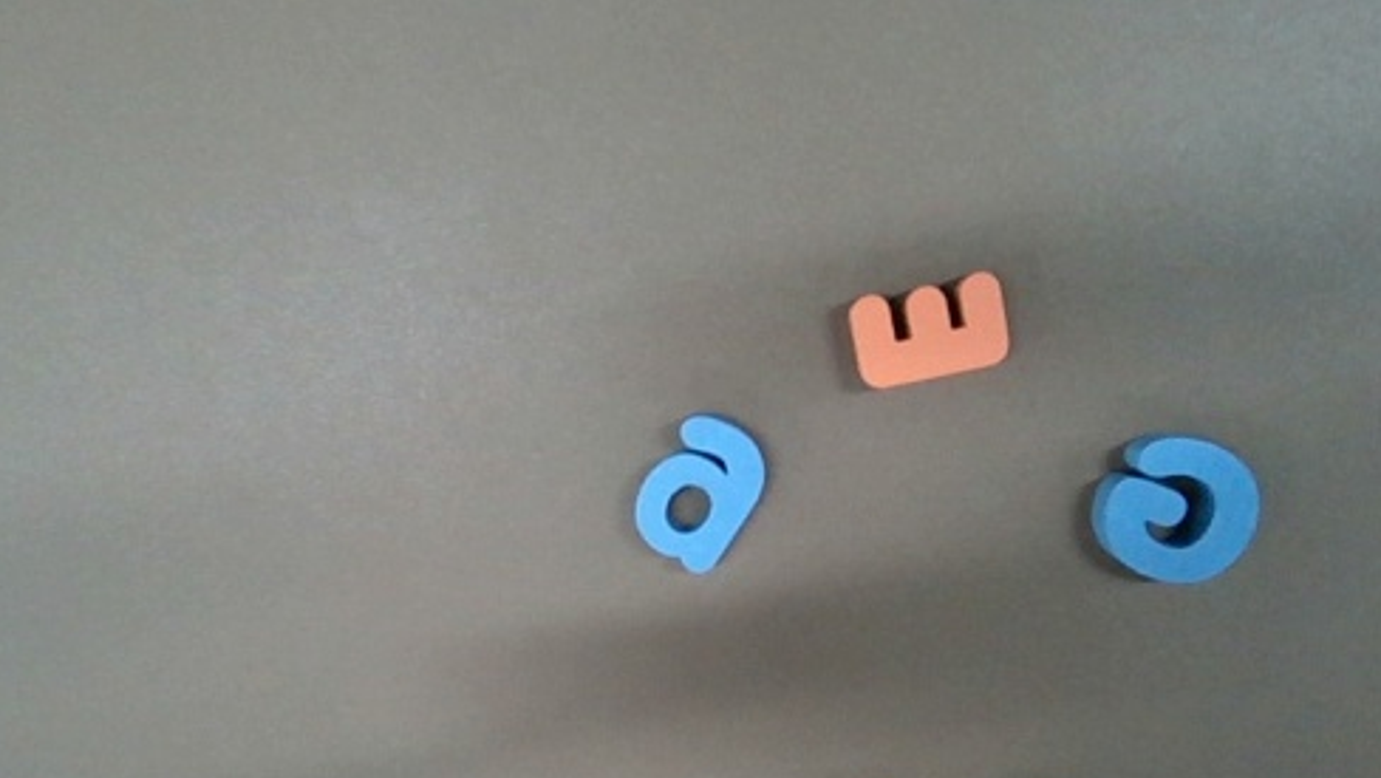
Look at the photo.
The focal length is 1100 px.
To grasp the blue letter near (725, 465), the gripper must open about 0.9 inches.
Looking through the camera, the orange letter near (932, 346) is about 9.4 inches away.
